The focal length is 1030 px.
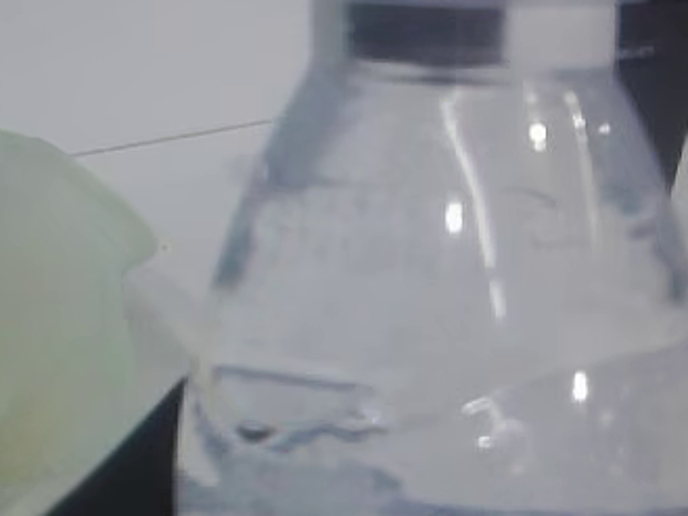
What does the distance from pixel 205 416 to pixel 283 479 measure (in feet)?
0.035

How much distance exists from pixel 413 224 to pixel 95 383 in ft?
0.609

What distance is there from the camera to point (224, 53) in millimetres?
459

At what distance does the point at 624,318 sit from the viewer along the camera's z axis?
89 mm

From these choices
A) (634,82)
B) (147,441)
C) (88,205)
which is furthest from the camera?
(634,82)

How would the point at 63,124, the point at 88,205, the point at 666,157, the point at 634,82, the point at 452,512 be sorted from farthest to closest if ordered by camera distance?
the point at 63,124, the point at 666,157, the point at 634,82, the point at 88,205, the point at 452,512

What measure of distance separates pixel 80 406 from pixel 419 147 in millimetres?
190

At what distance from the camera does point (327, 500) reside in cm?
8.7

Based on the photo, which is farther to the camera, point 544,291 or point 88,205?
point 88,205

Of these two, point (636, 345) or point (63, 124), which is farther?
point (63, 124)

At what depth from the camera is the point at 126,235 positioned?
0.844 ft

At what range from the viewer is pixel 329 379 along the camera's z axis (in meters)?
0.088

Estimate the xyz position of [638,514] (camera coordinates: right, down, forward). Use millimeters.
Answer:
(25, 21, 86)

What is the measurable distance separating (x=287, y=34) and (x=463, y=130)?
0.412 metres

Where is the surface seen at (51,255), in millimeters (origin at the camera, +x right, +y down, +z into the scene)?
(-73, -1, 267)

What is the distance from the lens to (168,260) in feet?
1.057

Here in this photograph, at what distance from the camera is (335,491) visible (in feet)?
0.283

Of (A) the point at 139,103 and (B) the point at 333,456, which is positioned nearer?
(B) the point at 333,456

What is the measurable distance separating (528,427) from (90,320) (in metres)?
0.190

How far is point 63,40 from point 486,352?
1.333 ft

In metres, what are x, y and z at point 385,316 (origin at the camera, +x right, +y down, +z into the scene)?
(0.004, 0.005, 0.087)

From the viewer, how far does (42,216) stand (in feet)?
0.886

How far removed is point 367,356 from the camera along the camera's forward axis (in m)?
0.087
